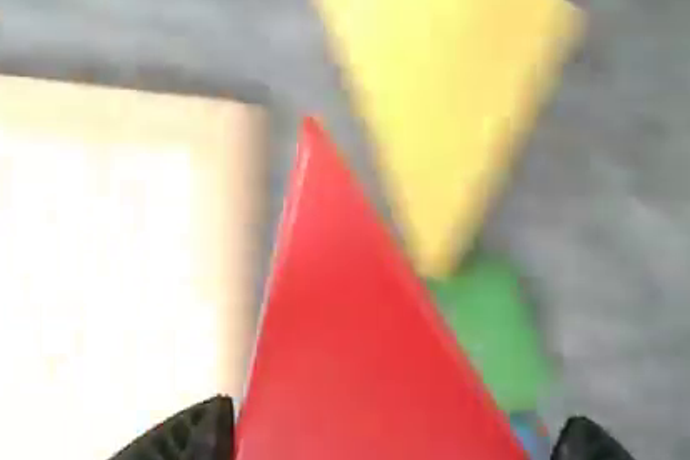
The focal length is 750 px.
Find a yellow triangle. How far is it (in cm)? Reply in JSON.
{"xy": [450, 44], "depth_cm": 16.8}
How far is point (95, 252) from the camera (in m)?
0.187
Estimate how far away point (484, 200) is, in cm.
18.6
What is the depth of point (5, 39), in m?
0.176
